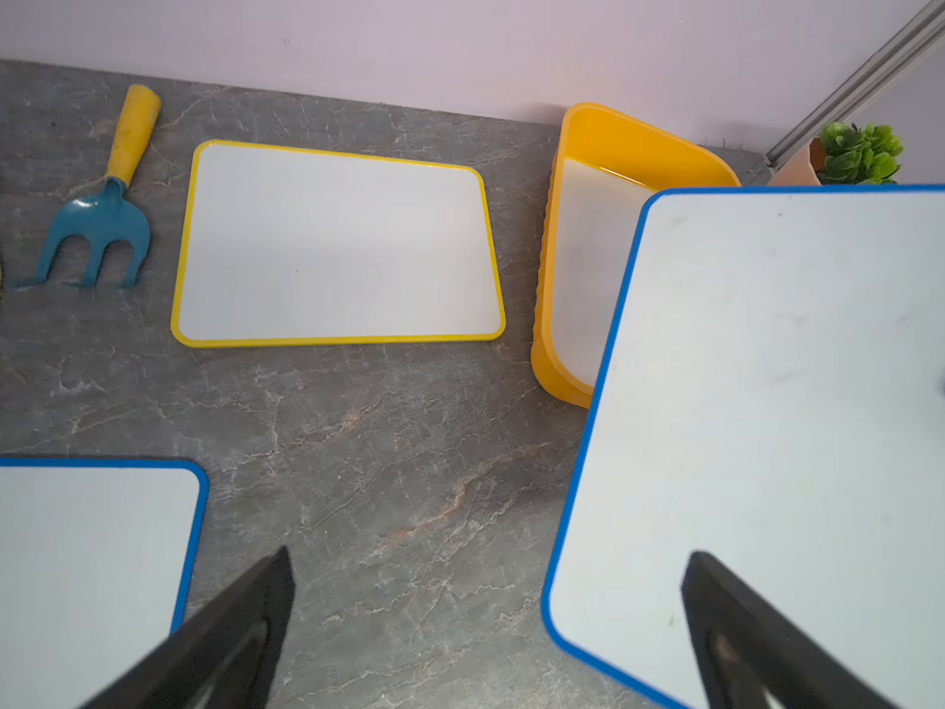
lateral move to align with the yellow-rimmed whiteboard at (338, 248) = left by 13.8 centimeters
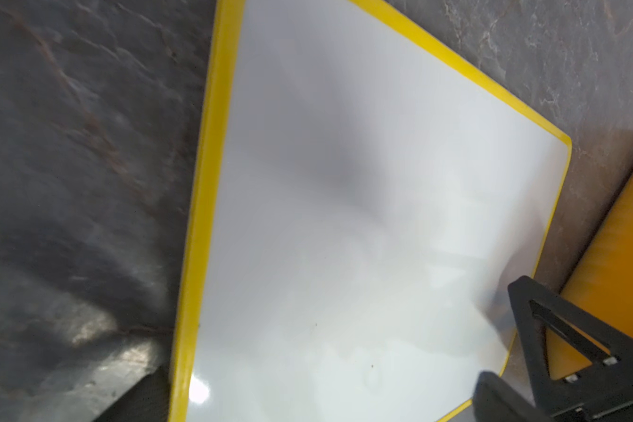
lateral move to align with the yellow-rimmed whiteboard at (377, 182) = right by 2.7 centimeters
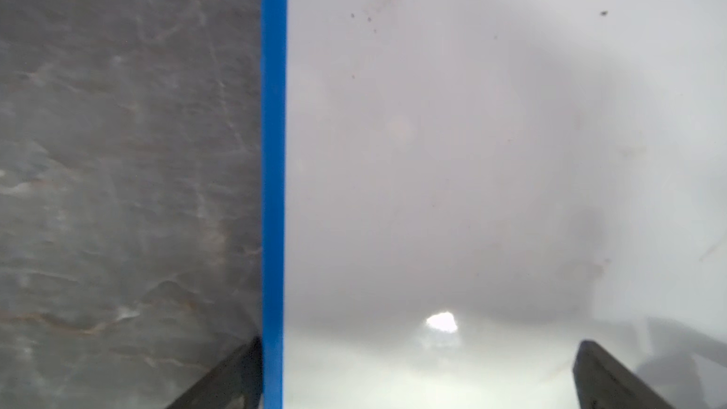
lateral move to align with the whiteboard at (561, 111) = right by 4.3 centimeters
